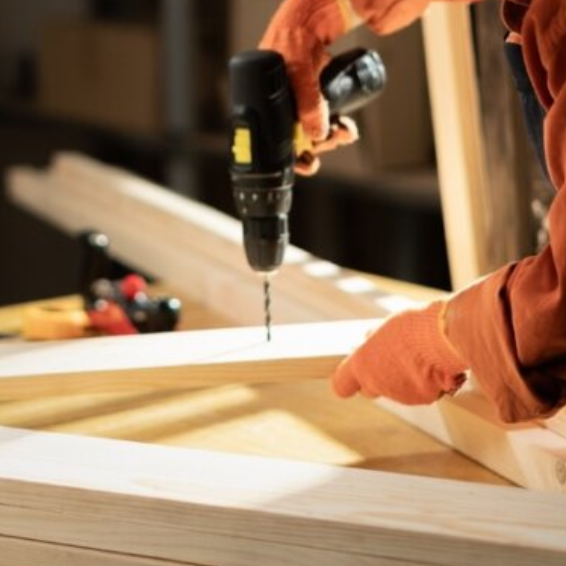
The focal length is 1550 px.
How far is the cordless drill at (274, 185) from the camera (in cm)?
193.2
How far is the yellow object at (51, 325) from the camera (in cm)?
224.8
